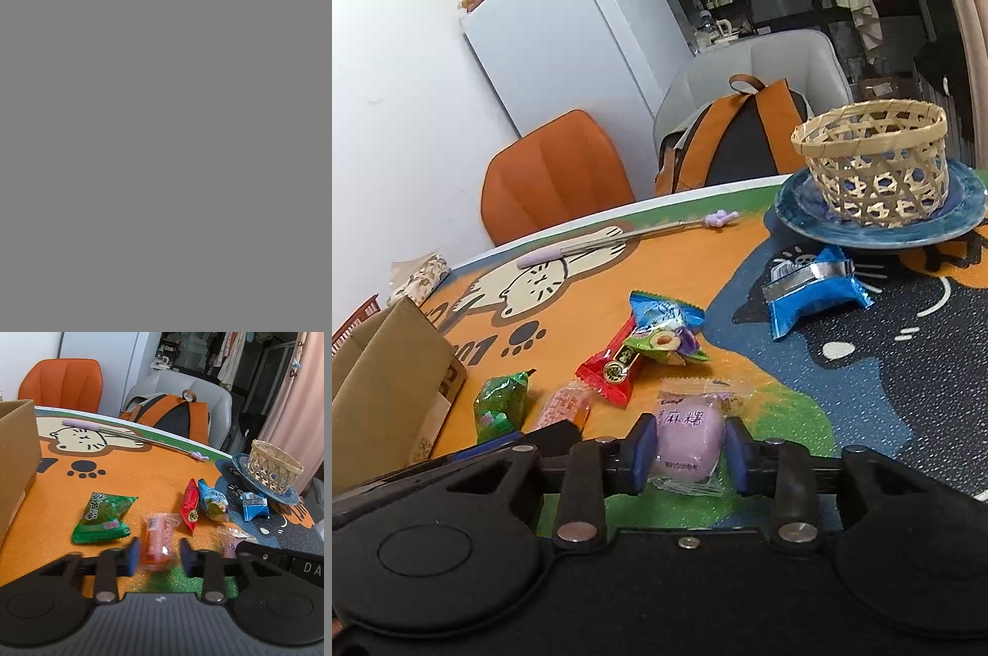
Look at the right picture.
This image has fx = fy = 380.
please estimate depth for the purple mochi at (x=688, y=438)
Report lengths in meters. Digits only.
0.128

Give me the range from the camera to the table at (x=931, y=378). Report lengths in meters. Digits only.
0.143

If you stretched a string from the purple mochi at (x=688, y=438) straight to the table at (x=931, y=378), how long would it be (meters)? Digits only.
0.119

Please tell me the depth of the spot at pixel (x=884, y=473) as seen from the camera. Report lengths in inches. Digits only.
2.9

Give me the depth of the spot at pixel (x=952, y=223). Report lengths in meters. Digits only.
0.166

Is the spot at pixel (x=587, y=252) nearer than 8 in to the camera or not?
no

